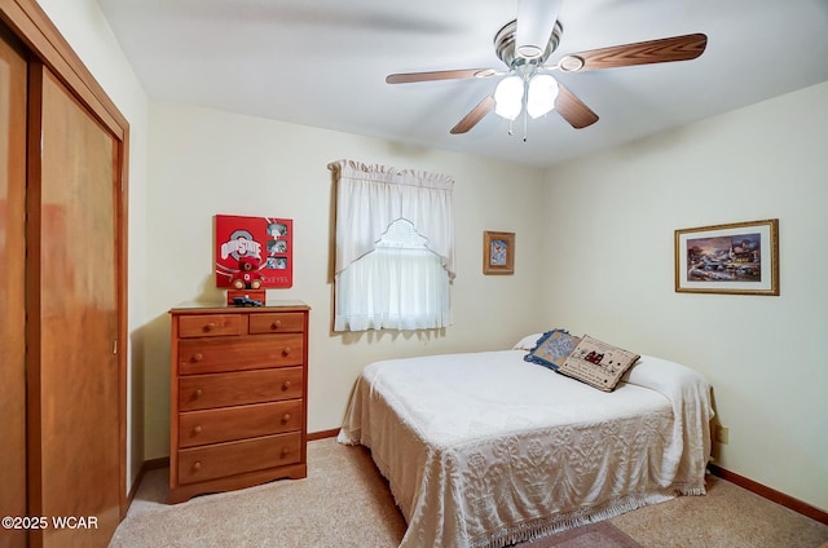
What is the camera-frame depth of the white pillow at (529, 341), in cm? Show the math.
Opposite edges: (517, 350), (541, 332)
True size across the view ≈ 27.8 cm
Size in the image = √((541 - 517)² + (350 - 332)²) = 30 px
Focal length ≈ 350 px
Distance = focal length × true size / size in the image = 350 × 27.8 / 30 = 324.3 cm
